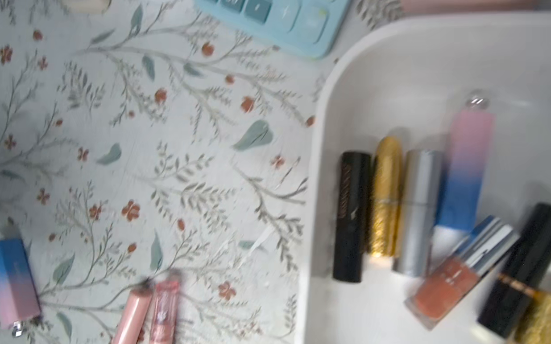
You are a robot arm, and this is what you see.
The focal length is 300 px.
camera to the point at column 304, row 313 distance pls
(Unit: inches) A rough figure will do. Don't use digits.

Six inches.

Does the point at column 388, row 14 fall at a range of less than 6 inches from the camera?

No.

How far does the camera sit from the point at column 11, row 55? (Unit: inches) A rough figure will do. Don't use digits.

Twelve inches.

